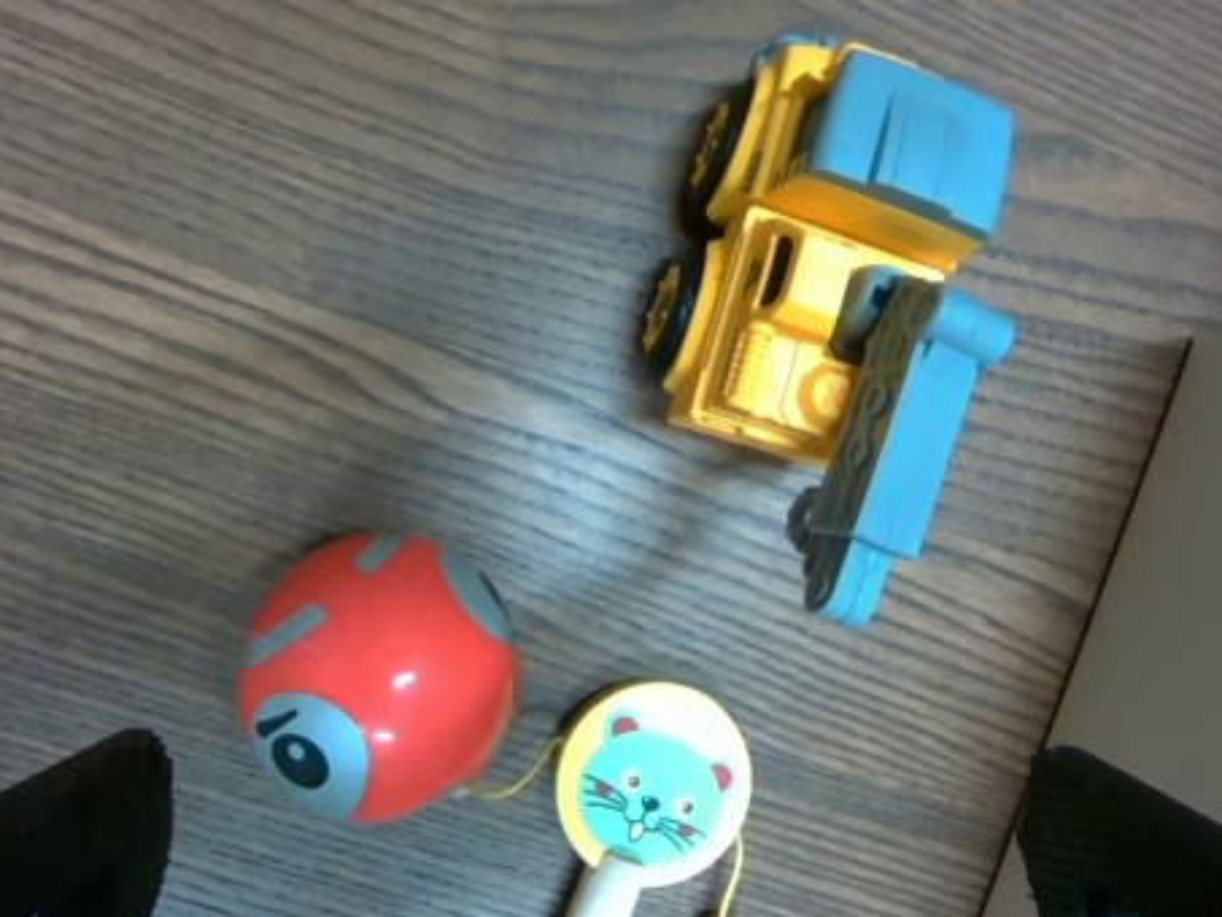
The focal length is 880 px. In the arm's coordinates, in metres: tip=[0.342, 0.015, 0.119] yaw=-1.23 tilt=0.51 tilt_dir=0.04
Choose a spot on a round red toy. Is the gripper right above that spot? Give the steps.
Round red toy: at (379, 654)
Where the gripper would land: (515, 612)
Gap right in the image ≈ -0.029 m
Gap up in the image ≈ 0.000 m
Image right, in the arm's axes = (cos(yaw), sin(yaw)) = (cos(-1.23), sin(-1.23)) = (0.334, -0.942)
Image up, in the arm's axes = (-sin(yaw), cos(yaw)) = (0.942, 0.334)
Move = gap right · image right + gap up · image up = -0.029 · (0.334, -0.942) + 0.000 · (0.942, 0.334) = (-0.010, 0.027) m
Goal = tip + move = (0.342, 0.015) + (-0.010, 0.027) = (0.332, 0.042) m
Distance to move = √((-0.010)² + 0.027²) = 0.029 m
Lined up (within 0.02 m)? 0.029 ≥ 0.02, so no
